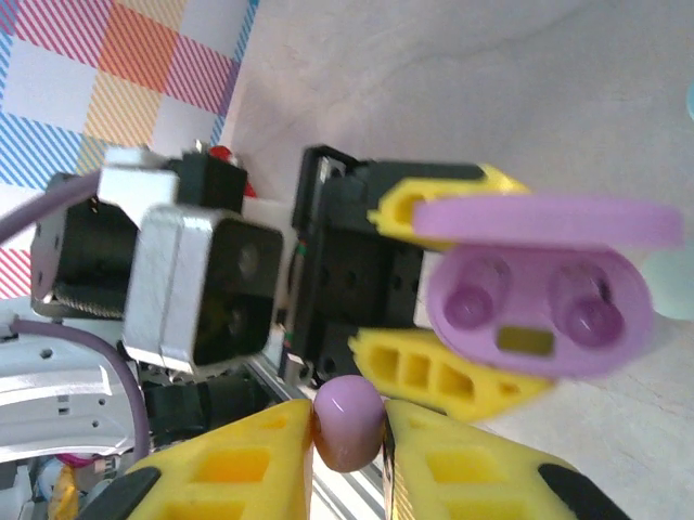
* **the open purple charging case at pixel (537, 298) depth estimate:** 119 mm
* **the purple earbud at pixel (348, 417)–the spot at pixel (628, 343) distance:** 79 mm
* **larger camera distance the spot at pixel (683, 203) or the purple earbud at pixel (348, 417):** the spot at pixel (683, 203)
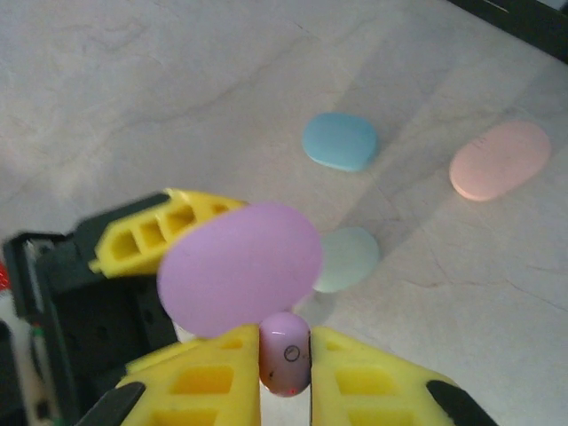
* **the pink earbud at pixel (284, 366) depth estimate:** 84 mm
* **the spot at pixel (237, 206)–the pink earbud at pixel (284, 366) distance:** 73 mm
* **larger camera distance the spot at pixel (447, 298) or the spot at pixel (237, 206):** the spot at pixel (447, 298)
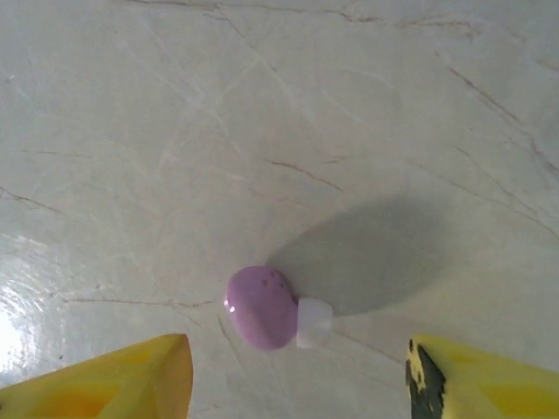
* **the spot at pixel (30, 245) depth estimate:** 135 mm
* **the spot at pixel (406, 268)–the purple earbud at pixel (263, 309) distance:** 35 mm
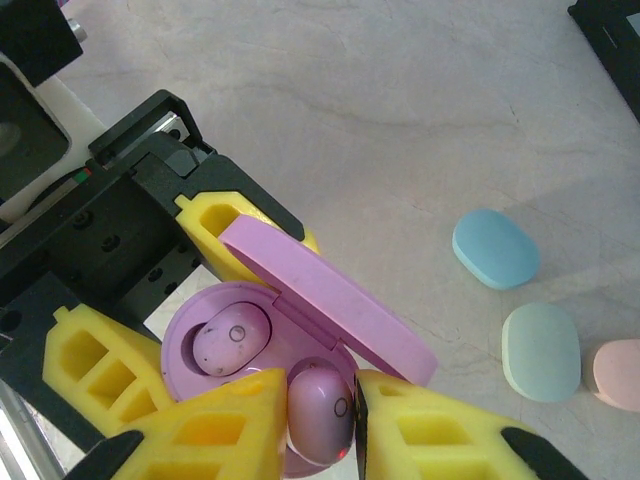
* **the spot at pixel (148, 195) depth estimate:** 126 mm
* **the spot at pixel (513, 367)–the blue case at pixel (495, 249) distance:** 75 mm
